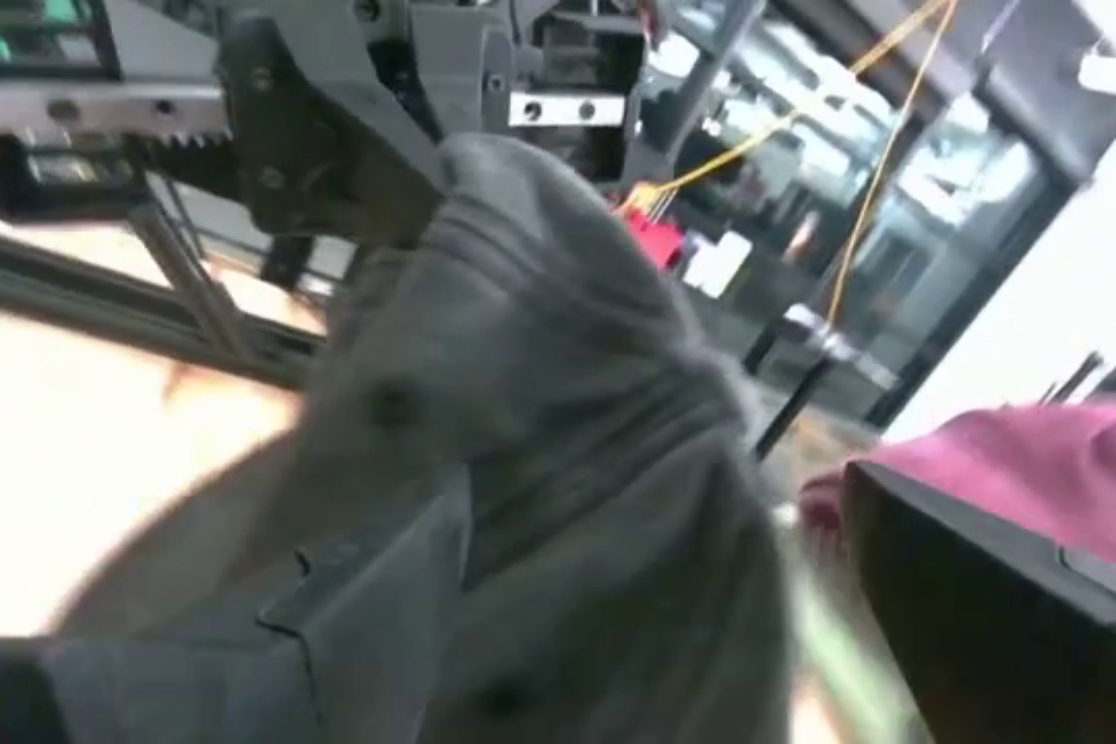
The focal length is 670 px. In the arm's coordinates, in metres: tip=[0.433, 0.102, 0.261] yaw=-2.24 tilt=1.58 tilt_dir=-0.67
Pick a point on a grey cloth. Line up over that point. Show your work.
Grey cloth: pixel (548, 455)
Spot straight below the gripper: (620, 569)
Gap right in the image ≈ -0.018 m
Gap up in the image ≈ 0.014 m
Image right, in the arm's axes = (cos(yaw), sin(yaw)) = (cos(-2.24), sin(-2.24)) = (-0.620, -0.784)
Image up, in the arm's axes = (-sin(yaw), cos(yaw)) = (0.784, -0.620)
Move = gap right × image right + gap up × image up = -0.018 × (-0.620, -0.784) + 0.014 × (0.784, -0.620) = (0.022, 0.005) m
Target = tip + move = (0.433, 0.102) + (0.022, 0.005) = (0.455, 0.107) m
Length of the move = √(0.022² + 0.005²) = 0.023 m
Lined up already (within 0.02 m)? 0.023 ≥ 0.02, so no
